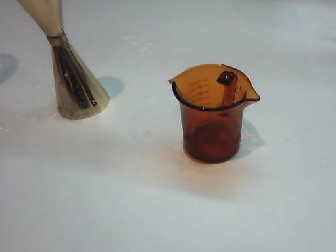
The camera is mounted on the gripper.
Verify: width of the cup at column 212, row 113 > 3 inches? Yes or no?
No
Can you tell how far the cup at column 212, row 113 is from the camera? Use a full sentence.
In camera coordinates, the cup at column 212, row 113 has a depth of 8.3 inches.
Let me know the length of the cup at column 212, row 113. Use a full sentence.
At its longest, the cup at column 212, row 113 measures roughly 3.1 inches.
